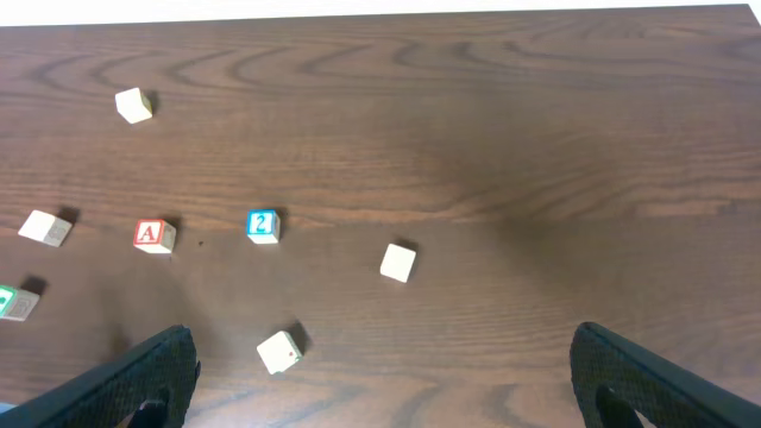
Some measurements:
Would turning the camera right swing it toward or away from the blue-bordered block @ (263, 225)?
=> Away from.
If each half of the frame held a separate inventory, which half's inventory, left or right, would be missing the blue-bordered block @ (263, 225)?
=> Right.
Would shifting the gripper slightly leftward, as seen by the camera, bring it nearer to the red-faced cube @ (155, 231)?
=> Yes.
